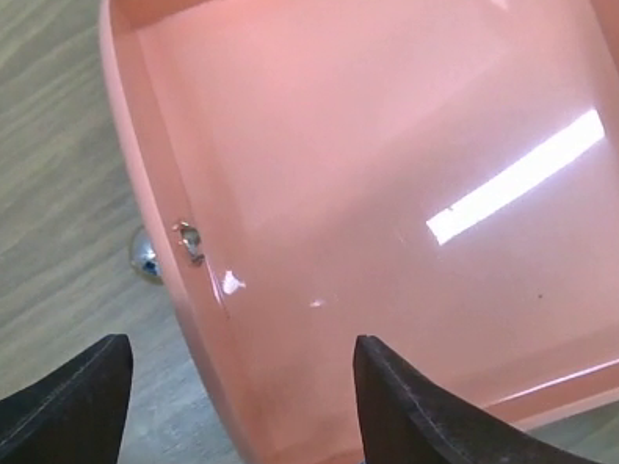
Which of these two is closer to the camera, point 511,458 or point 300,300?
point 511,458

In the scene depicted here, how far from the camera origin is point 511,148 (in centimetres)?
23.6

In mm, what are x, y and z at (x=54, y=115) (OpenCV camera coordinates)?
(-105, -48, 249)

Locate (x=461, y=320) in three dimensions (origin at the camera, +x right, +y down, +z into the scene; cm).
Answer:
(5.7, 3.3, 23.3)

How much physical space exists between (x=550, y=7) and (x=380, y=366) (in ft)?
0.59

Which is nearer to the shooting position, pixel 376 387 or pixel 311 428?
pixel 376 387

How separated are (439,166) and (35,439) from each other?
18.5 cm

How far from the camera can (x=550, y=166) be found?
0.23m

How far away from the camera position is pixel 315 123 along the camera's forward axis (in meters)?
0.24

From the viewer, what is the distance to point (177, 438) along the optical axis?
0.24 meters

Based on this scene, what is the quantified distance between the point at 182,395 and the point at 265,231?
73 mm

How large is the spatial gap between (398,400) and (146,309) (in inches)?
6.36

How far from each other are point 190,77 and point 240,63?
0.068 ft

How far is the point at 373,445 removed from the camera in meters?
0.12

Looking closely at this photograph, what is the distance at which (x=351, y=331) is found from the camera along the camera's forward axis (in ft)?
0.77

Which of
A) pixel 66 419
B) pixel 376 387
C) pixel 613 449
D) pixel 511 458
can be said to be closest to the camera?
pixel 511 458

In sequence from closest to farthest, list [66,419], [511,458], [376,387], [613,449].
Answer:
[511,458] → [66,419] → [376,387] → [613,449]

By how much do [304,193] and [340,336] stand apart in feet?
0.19

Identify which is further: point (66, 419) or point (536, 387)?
point (536, 387)

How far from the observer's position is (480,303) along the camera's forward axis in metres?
0.23

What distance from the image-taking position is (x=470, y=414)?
0.10 meters

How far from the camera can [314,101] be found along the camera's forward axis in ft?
0.80

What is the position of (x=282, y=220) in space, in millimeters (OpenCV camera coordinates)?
(-11, -4, 240)
